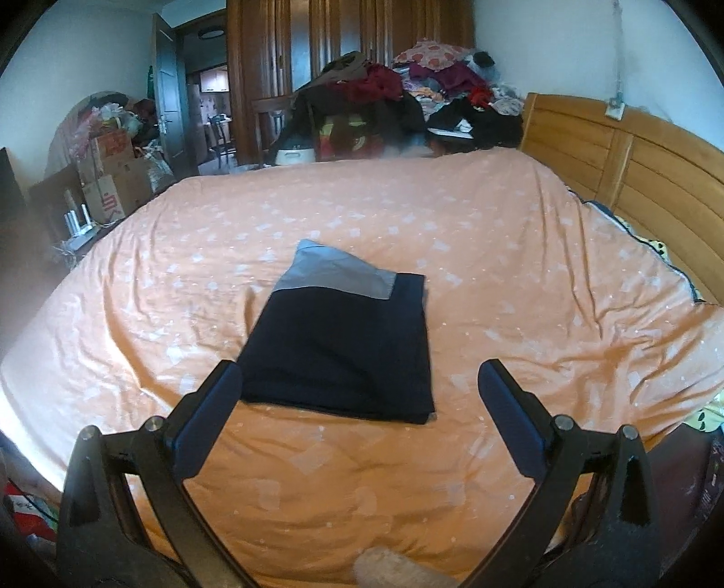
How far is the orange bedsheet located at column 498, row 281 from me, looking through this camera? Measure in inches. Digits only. 20.0
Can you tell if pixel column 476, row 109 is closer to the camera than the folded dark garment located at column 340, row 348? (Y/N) N
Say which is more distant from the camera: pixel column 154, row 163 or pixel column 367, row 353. pixel column 154, row 163
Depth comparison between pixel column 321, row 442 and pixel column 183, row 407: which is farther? pixel column 321, row 442
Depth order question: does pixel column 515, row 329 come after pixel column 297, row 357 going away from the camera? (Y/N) Y
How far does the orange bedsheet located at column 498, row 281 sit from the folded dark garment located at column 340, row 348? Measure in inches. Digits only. 14.0
